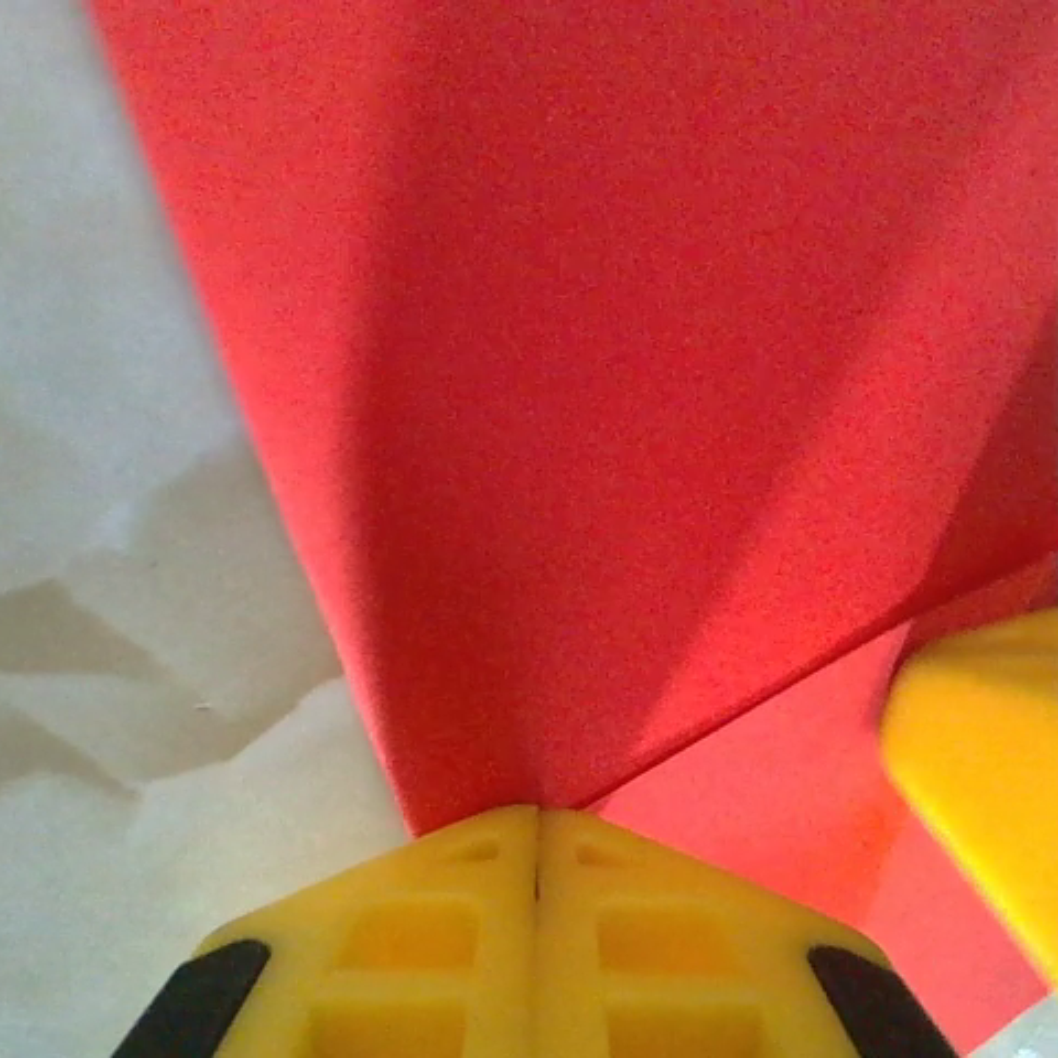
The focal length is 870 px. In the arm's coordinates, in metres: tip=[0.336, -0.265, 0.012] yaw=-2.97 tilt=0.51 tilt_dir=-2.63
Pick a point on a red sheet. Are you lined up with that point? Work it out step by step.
Red sheet: pixel (640, 320)
Where the gripper would land: (532, 847)
Error right in the image ~ 0.010 m
Error up in the image ~ 0.056 m
Image right, in the arm's axes = (cos(yaw), sin(yaw)) = (cos(-2.97), sin(-2.97)) = (-0.985, -0.171)
Image up, in the arm's axes = (-sin(yaw), cos(yaw)) = (0.171, -0.985)
Move = error right * image right + error up * image up = 0.010 * (-0.985, -0.171) + 0.056 * (0.171, -0.985) = (0.000, -0.057) m
Target = tip + move = (0.336, -0.265) + (0.000, -0.057) = (0.336, -0.322) m
Distance to move = sqrt(0.000**2 + (-0.057)**2) = 0.057 m
Lined up (within 0.02 m)? 0.057 >= 0.02, so no
